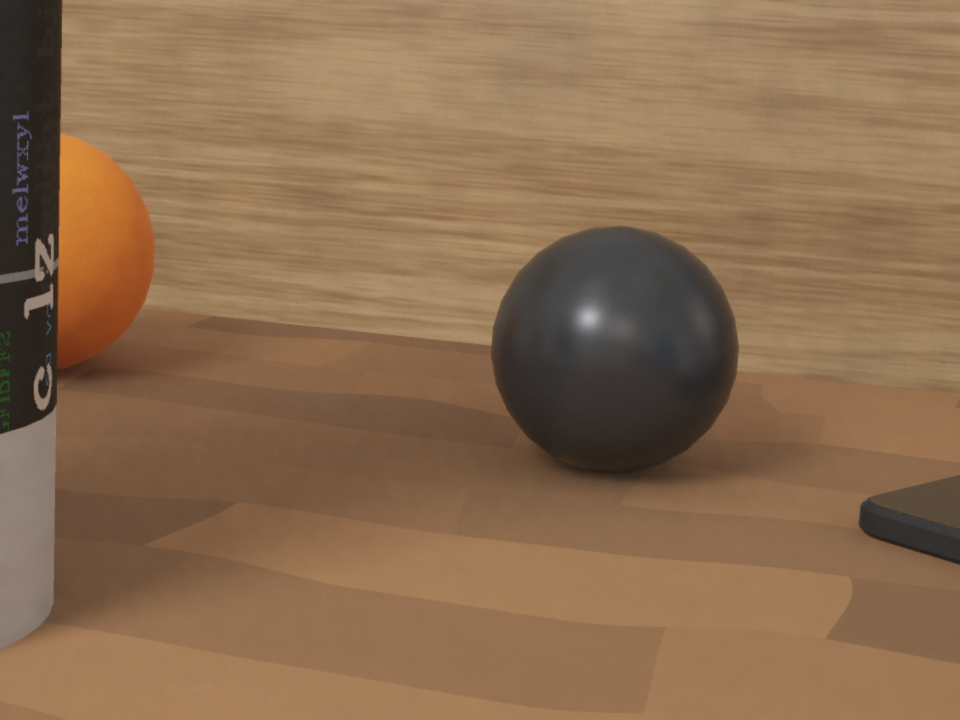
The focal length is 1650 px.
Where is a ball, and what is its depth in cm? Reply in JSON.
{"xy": [615, 349], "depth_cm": 41.3}
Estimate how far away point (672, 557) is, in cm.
37.6
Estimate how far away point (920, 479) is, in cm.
46.3
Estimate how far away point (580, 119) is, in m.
0.738
